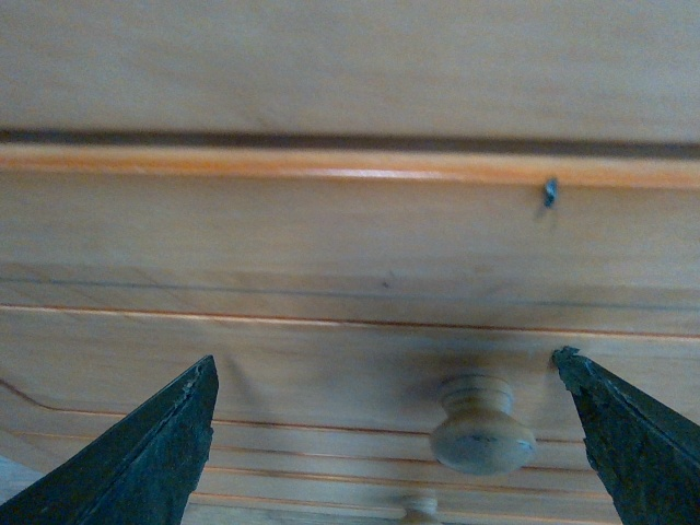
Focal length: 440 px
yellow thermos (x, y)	Not found.
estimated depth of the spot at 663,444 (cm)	7.1
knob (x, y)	482,427
